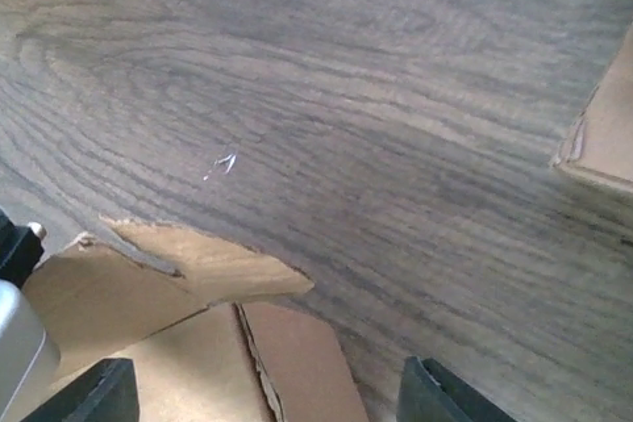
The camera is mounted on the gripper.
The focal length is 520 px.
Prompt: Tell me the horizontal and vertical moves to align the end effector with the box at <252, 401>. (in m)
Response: 0.004 m to the left / 0.035 m down

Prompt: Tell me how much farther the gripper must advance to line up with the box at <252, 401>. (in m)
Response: Approximately 0.030 m

